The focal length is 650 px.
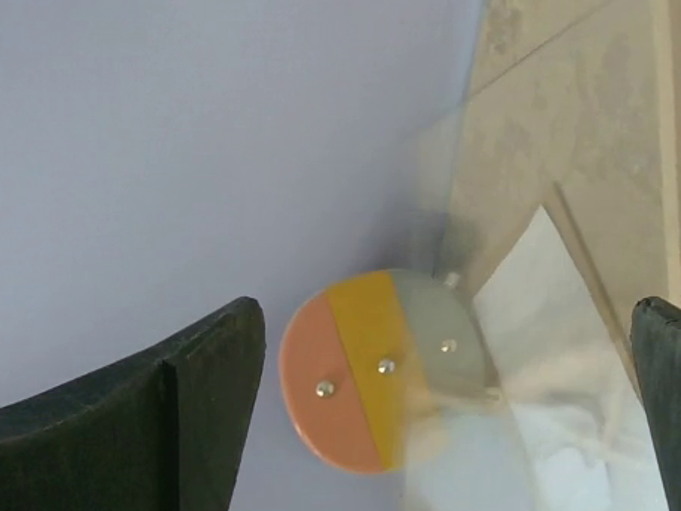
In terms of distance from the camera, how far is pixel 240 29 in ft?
1.879

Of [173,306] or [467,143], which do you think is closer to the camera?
[467,143]

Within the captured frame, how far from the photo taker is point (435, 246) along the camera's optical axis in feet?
2.994

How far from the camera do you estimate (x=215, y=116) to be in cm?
64.3

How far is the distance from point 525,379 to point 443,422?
11.1 cm

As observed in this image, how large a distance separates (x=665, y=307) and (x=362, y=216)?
2.339 feet

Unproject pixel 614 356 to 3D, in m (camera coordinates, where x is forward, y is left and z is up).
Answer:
(0.510, -0.227, -0.085)

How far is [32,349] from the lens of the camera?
2.785 ft

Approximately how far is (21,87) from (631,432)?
22.66 inches

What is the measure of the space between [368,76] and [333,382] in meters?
0.341

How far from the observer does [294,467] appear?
2.887 ft

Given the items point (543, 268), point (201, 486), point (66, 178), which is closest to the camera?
point (201, 486)

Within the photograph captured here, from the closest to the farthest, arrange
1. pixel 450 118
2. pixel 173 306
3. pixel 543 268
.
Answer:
pixel 543 268 → pixel 450 118 → pixel 173 306

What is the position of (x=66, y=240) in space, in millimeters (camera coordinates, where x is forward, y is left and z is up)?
(720, 276, 16)

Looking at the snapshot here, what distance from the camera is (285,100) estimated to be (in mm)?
651

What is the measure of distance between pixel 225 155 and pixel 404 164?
0.695 ft

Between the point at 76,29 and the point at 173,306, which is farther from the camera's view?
the point at 173,306

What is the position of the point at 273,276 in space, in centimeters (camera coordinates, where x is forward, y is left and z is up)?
(88.1, 8.4, -2.7)

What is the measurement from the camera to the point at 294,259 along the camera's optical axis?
2.839 feet

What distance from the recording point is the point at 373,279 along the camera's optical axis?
2.591ft

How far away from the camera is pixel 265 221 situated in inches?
31.01

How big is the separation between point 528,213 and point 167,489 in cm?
54.2

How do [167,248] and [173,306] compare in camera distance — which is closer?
[167,248]
